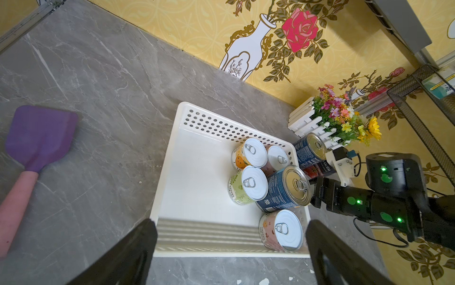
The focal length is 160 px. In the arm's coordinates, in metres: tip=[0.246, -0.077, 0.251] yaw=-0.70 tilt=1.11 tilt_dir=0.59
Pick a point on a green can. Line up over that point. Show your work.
Green can: at (247, 185)
Spot straight below the gripper: (159, 240)
Error right in the image ≈ 0.152 m
Error up in the image ≈ 0.098 m
Image right, in the arm's axes = (cos(yaw), sin(yaw)) = (cos(-0.70), sin(-0.70)) = (0.765, -0.644)
Image up, in the arm's axes = (-sin(yaw), cos(yaw)) = (0.644, 0.765)
Move = error right × image right + error up × image up = 0.152 × (0.765, -0.644) + 0.098 × (0.644, 0.765) = (0.179, -0.023) m
Target = tip + move = (0.246, -0.077) + (0.179, -0.023) = (0.425, -0.100) m
Distance to move = √(0.179² + (-0.023)²) = 0.180 m
Lined up to begin with (within 0.02 m)? 0.180 ≥ 0.02, so no
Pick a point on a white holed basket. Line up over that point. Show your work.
White holed basket: at (204, 226)
Spot straight below the gripper: (159, 240)
Error right in the image ≈ 0.083 m
Error up in the image ≈ 0.026 m
Image right, in the arm's axes = (cos(yaw), sin(yaw)) = (cos(-0.70), sin(-0.70)) = (0.765, -0.644)
Image up, in the arm's axes = (-sin(yaw), cos(yaw)) = (0.644, 0.765)
Move = error right × image right + error up × image up = 0.083 × (0.765, -0.644) + 0.026 × (0.644, 0.765) = (0.080, -0.034) m
Target = tip + move = (0.246, -0.077) + (0.080, -0.034) = (0.326, -0.111) m
Distance to move = √(0.080² + (-0.034)²) = 0.087 m
Lined up to begin with (within 0.02 m)? 0.087 ≥ 0.02, so no
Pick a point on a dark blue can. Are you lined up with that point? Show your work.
Dark blue can: at (310, 146)
Spot straight below the gripper: (159, 240)
Error right in the image ≈ 0.349 m
Error up in the image ≈ 0.219 m
Image right, in the arm's axes = (cos(yaw), sin(yaw)) = (cos(-0.70), sin(-0.70)) = (0.765, -0.644)
Image up, in the arm's axes = (-sin(yaw), cos(yaw)) = (0.644, 0.765)
Move = error right × image right + error up × image up = 0.349 × (0.765, -0.644) + 0.219 × (0.644, 0.765) = (0.408, -0.057) m
Target = tip + move = (0.246, -0.077) + (0.408, -0.057) = (0.654, -0.134) m
Distance to move = √(0.408² + (-0.057)²) = 0.412 m
Lined up (within 0.02 m)? 0.412 ≥ 0.02, so no
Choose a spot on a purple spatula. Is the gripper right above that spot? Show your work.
Purple spatula: at (41, 130)
Spot straight below the gripper: (159, 240)
Error right in the image ≈ -0.217 m
Error up in the image ≈ 0.143 m
Image right, in the arm's axes = (cos(yaw), sin(yaw)) = (cos(-0.70), sin(-0.70)) = (0.765, -0.644)
Image up, in the arm's axes = (-sin(yaw), cos(yaw)) = (0.644, 0.765)
Move = error right × image right + error up × image up = -0.217 × (0.765, -0.644) + 0.143 × (0.644, 0.765) = (-0.074, 0.249) m
Target = tip + move = (0.246, -0.077) + (-0.074, 0.249) = (0.172, 0.172) m
Distance to move = √((-0.074)² + 0.249²) = 0.260 m
Lined up (within 0.02 m)? 0.260 ≥ 0.02, so no
